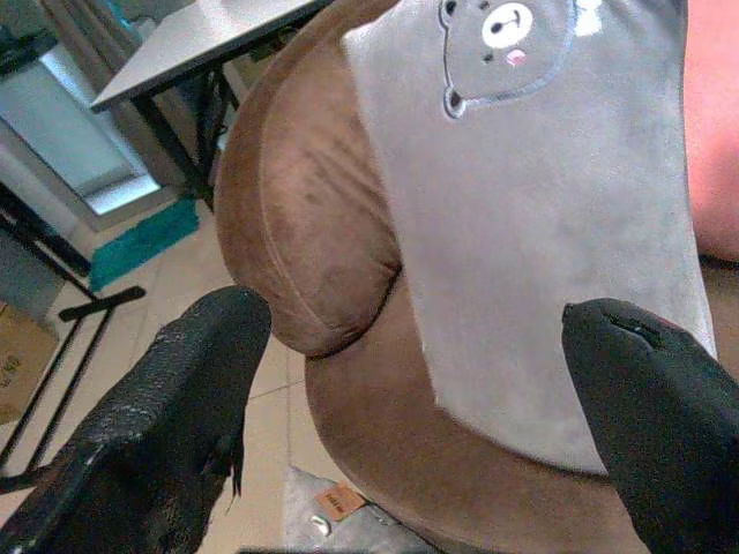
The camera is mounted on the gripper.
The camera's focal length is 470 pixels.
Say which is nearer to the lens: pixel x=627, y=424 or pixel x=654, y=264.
pixel x=627, y=424
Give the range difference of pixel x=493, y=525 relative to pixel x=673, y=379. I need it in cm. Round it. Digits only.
41
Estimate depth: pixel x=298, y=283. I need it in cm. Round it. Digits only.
60
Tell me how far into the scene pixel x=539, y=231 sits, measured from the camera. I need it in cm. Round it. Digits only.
30
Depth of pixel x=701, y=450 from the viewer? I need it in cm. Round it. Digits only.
6
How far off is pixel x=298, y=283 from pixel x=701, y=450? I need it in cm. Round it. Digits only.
55
